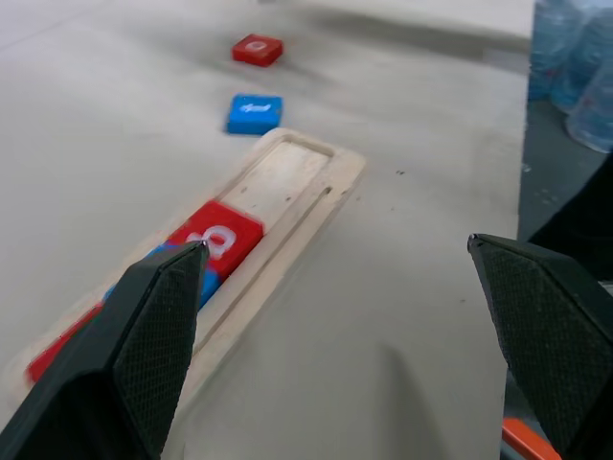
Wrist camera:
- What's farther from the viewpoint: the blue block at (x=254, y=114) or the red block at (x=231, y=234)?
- The blue block.
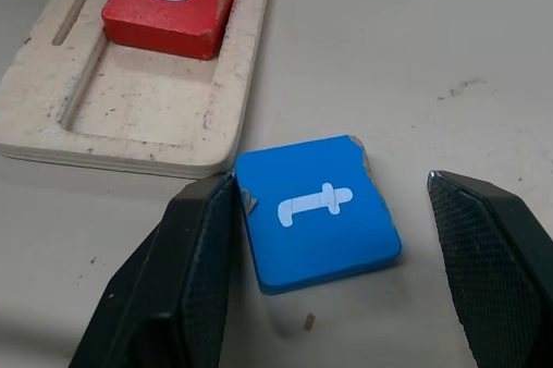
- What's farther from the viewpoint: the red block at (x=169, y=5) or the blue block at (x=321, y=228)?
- The red block.
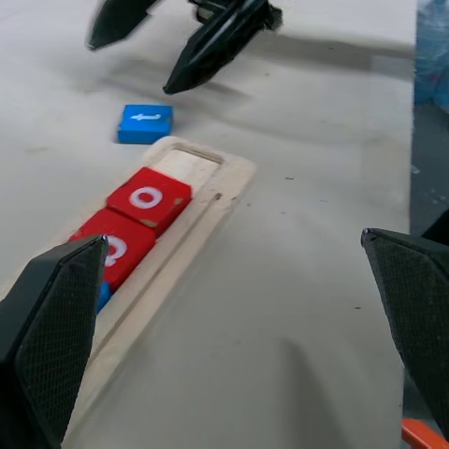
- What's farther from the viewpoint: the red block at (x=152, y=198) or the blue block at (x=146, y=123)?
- The blue block.
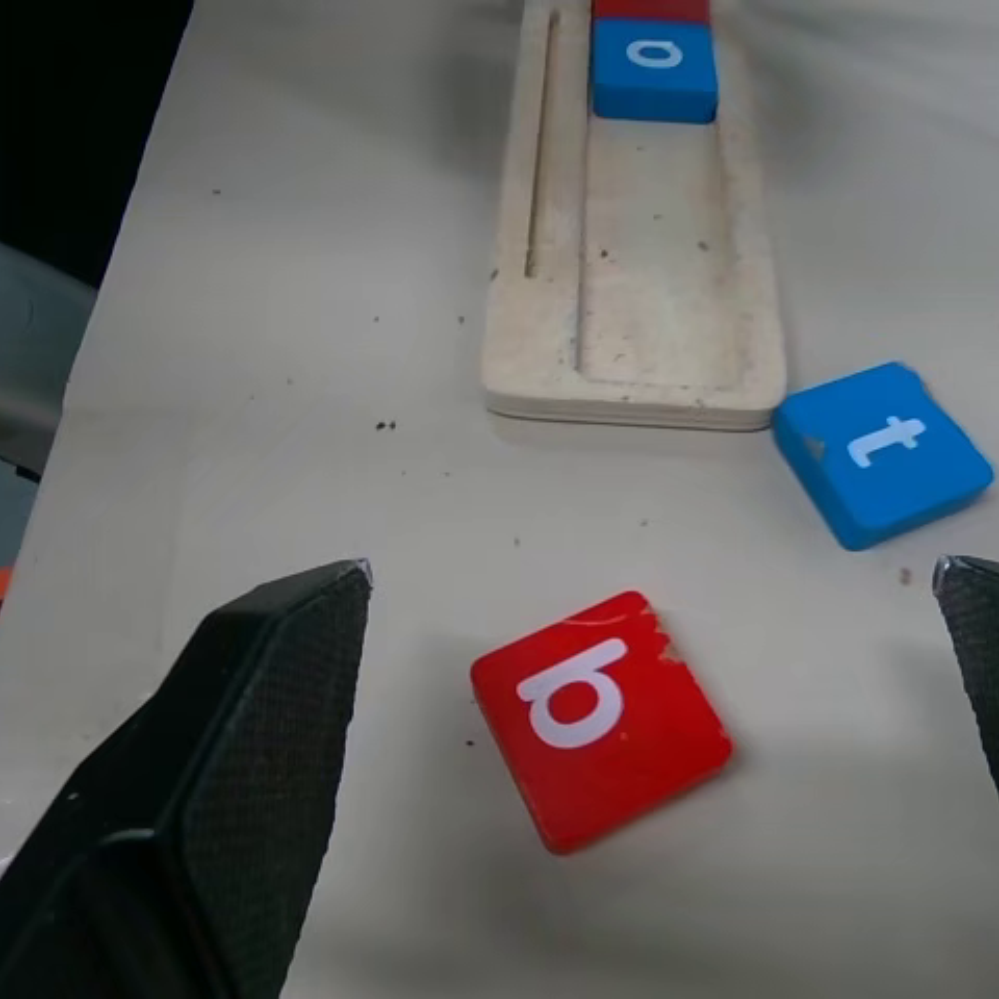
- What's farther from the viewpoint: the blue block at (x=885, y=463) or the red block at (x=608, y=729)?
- The blue block.
